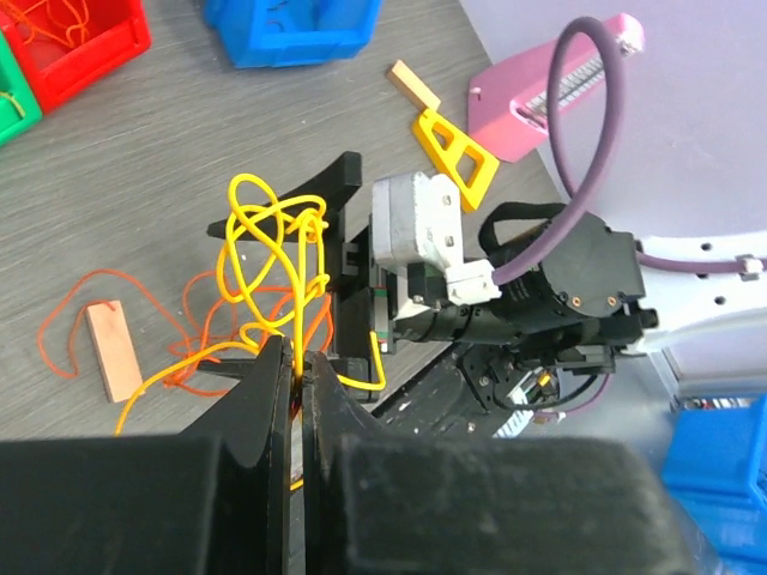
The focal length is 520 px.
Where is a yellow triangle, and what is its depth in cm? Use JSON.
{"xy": [433, 126], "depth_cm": 64.3}
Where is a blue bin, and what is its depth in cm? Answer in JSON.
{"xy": [740, 466], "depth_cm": 64.4}
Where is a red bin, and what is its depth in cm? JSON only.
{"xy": [84, 48], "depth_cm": 39.6}
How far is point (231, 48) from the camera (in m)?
0.50
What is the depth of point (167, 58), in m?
0.48
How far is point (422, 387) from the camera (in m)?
0.55
